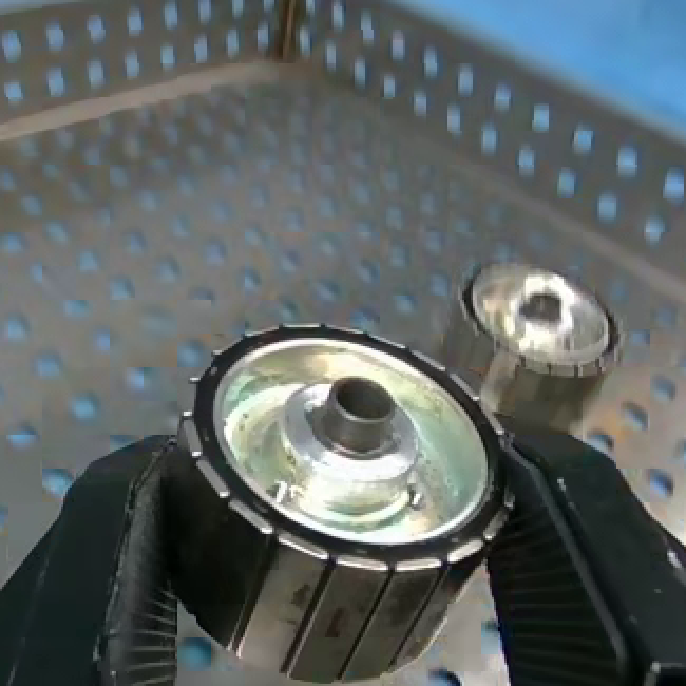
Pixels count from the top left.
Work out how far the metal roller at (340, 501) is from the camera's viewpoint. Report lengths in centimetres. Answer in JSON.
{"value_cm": 8.9}

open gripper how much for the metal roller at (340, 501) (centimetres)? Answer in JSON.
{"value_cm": 3.4}

